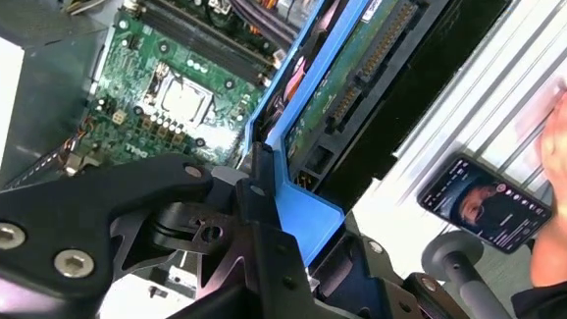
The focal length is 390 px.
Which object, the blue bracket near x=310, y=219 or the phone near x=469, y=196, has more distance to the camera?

phone

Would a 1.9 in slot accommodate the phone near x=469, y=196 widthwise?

No

